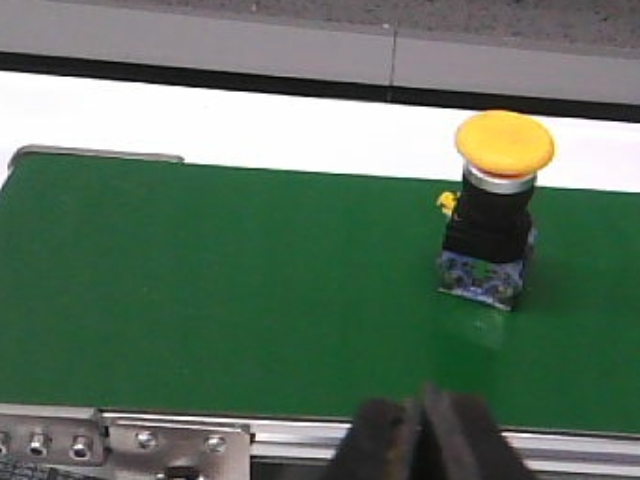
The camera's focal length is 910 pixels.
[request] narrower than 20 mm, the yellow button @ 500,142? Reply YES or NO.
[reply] NO
